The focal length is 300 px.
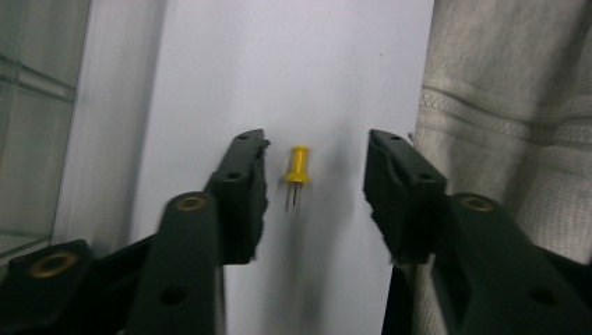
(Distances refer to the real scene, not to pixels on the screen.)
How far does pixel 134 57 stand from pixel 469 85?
156 millimetres

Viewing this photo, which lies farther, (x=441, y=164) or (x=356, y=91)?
(x=441, y=164)

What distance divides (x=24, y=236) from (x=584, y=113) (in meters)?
0.206

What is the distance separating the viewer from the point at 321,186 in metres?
0.116

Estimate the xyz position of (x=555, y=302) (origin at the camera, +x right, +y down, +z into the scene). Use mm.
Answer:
(40, 21, 46)

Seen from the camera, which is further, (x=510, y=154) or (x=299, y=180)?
(x=510, y=154)

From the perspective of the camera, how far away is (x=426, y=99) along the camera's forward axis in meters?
0.153

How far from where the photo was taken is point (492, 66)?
15.7 centimetres

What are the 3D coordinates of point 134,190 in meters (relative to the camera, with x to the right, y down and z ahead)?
(-0.056, 0.008, 0.106)

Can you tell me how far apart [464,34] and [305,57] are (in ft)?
0.314

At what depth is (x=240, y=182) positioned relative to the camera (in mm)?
68

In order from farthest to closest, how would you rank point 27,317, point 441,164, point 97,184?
point 441,164 > point 97,184 > point 27,317

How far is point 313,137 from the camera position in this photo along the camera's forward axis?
0.376 feet

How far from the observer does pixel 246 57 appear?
110mm

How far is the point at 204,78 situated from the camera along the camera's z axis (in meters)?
0.108

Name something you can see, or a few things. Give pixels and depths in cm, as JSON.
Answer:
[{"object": "yellow push pin", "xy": [298, 166], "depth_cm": 10.9}, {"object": "sleeve", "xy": [510, 105], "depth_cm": 16.1}]

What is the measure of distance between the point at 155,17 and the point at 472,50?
14.9 cm

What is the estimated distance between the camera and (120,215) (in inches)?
4.15
